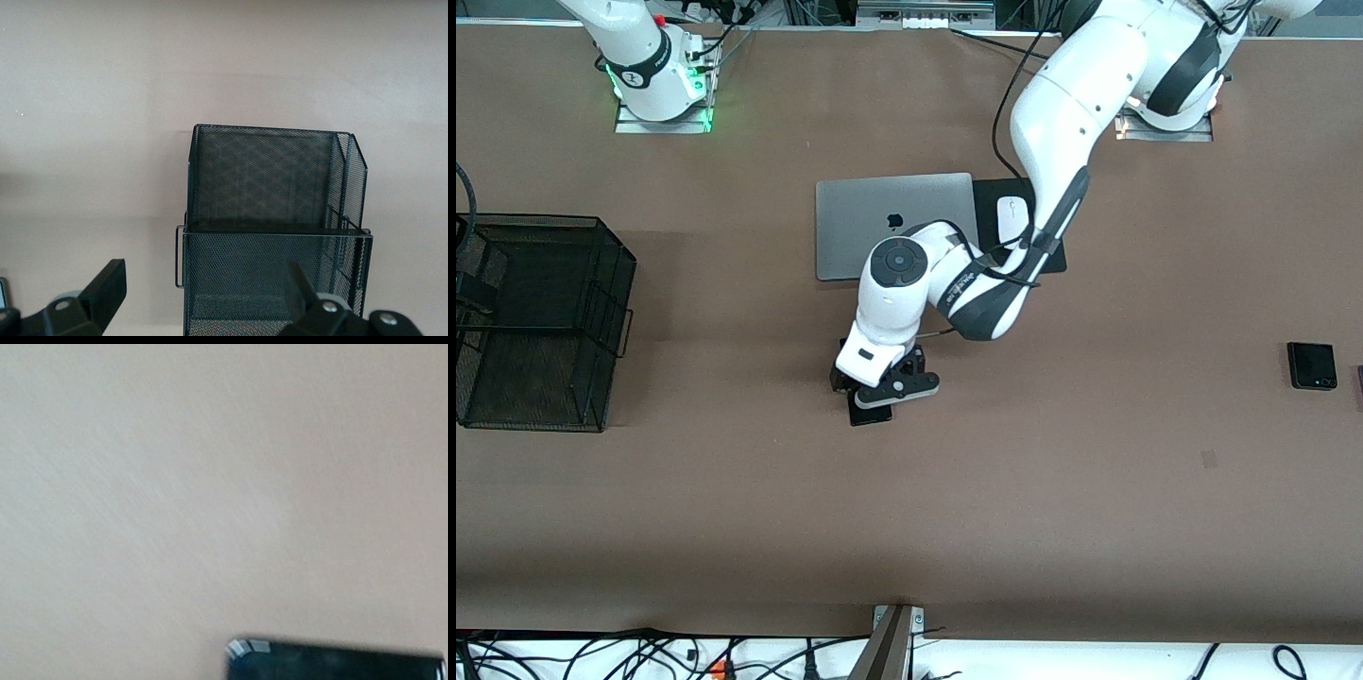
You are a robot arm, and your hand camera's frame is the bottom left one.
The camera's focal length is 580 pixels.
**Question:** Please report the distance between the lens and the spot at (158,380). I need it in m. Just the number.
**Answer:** 0.200

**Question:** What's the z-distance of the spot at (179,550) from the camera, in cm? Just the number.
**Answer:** 19.1

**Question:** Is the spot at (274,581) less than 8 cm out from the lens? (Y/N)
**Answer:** N

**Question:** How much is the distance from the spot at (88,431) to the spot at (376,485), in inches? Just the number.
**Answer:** 3.7

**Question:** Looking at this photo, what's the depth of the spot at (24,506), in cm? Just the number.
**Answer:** 19.3

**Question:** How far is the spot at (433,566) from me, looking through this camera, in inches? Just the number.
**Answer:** 7.5

